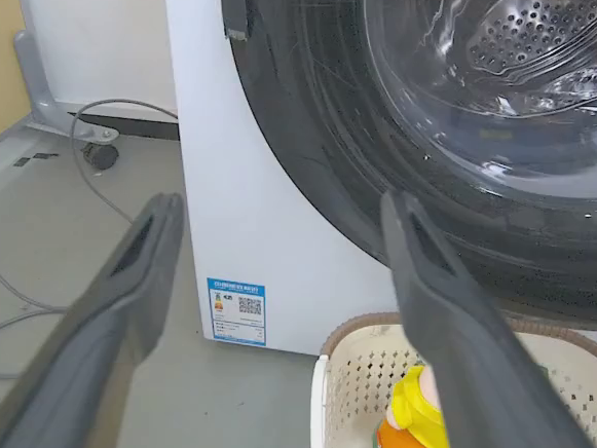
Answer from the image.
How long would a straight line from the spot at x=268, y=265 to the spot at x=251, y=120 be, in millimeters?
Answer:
~178 millimeters.
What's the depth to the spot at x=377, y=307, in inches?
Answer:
~22.2 inches.
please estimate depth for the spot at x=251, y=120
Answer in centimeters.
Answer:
~44.2 centimeters.
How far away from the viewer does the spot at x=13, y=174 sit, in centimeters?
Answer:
~100.7 centimeters.
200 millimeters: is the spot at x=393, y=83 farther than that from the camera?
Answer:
Yes.
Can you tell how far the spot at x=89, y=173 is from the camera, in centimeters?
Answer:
~100.7 centimeters.
